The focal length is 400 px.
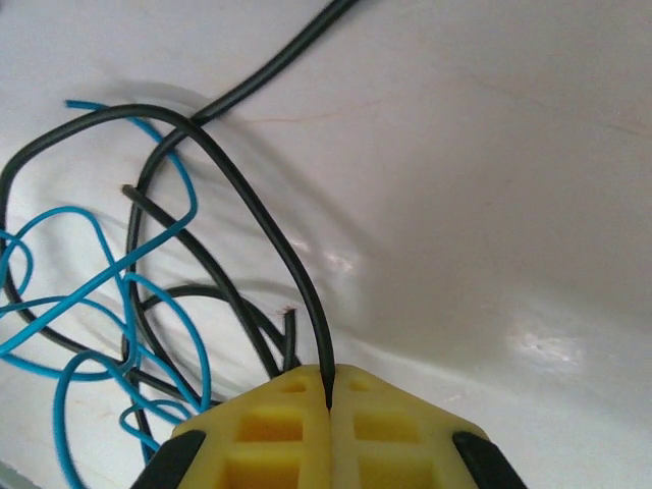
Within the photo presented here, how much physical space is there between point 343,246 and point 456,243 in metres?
0.026

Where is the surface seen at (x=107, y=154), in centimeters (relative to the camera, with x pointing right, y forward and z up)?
(-6.2, 11.3, 2.6)

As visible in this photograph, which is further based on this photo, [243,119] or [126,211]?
[126,211]

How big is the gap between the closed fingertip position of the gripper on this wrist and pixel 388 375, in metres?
0.019

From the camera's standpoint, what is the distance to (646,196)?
6.8cm

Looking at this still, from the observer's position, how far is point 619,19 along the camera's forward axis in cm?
6.1

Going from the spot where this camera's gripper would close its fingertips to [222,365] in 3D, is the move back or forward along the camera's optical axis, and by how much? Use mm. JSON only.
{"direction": "forward", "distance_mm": 35}

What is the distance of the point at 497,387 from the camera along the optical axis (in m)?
0.094

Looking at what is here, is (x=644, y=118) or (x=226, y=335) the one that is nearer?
(x=644, y=118)

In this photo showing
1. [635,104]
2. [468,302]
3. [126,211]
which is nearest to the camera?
[635,104]

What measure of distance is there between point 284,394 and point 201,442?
1.9cm

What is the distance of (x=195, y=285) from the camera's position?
12.0cm

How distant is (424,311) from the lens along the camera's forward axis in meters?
0.094

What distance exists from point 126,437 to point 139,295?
0.084 meters

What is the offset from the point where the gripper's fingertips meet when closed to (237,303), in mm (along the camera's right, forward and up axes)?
(-24, 11, 18)

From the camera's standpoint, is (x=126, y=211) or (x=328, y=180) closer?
(x=328, y=180)

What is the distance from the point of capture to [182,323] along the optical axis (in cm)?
12.4

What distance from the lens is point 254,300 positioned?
4.44 inches

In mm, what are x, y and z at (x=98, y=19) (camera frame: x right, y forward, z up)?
(-55, 97, 55)

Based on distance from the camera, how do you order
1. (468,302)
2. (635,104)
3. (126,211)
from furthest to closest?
(126,211) > (468,302) > (635,104)

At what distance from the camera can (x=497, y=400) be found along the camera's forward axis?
0.312ft

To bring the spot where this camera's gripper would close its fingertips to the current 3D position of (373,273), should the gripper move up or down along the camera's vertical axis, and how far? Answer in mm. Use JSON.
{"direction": "up", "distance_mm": 27}

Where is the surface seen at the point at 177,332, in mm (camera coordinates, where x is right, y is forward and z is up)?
(-48, 131, -29)

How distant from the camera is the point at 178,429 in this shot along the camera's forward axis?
0.065 m

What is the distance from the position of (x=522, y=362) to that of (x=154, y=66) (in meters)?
0.110

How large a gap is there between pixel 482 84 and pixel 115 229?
0.110m

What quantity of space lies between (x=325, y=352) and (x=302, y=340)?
0.026 m
